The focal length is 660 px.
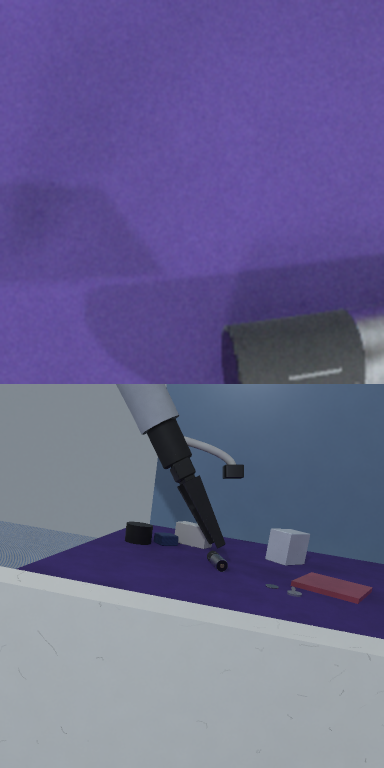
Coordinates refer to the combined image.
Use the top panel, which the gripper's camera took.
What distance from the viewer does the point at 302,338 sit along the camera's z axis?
130mm

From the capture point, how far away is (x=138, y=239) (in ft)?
0.482

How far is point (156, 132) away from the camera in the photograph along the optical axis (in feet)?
0.495

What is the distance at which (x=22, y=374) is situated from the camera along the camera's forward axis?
0.458 feet

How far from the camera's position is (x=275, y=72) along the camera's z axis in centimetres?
15.7

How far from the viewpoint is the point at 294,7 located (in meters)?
0.160

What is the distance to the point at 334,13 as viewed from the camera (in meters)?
0.161

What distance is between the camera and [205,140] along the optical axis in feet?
0.499
